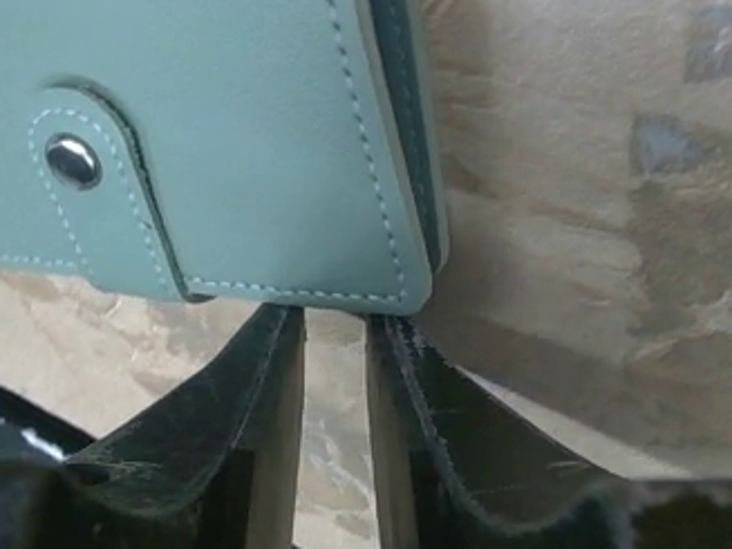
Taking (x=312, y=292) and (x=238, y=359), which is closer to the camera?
(x=238, y=359)

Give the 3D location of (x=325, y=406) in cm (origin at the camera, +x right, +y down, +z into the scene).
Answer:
(-0.8, 2.5, 17.4)

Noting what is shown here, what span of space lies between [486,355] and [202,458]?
75mm

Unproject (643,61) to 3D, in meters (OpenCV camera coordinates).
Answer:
(0.034, -0.027, 0.109)

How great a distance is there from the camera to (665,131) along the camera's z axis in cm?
11.2

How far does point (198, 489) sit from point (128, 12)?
73 mm

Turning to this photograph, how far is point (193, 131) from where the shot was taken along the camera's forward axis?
0.403ft

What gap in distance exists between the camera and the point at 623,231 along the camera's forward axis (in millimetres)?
123

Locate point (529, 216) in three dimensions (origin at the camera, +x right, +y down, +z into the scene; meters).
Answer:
(0.024, -0.009, 0.128)

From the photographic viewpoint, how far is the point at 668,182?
116mm

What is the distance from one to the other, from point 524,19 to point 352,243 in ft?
0.124

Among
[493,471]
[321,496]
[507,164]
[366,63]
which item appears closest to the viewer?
[493,471]

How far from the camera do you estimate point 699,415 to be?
0.437 ft

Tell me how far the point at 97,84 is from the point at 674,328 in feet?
0.296

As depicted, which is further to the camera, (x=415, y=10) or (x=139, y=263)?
(x=139, y=263)

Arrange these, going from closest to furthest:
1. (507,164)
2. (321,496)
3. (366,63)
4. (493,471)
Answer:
(493,471)
(366,63)
(507,164)
(321,496)

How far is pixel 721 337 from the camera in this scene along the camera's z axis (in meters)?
0.124

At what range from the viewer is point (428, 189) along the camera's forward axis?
0.124 meters

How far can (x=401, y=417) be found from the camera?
0.095 m

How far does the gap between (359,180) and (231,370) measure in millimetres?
30

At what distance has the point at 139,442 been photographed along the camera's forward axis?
8.4cm

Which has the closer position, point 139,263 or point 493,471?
point 493,471
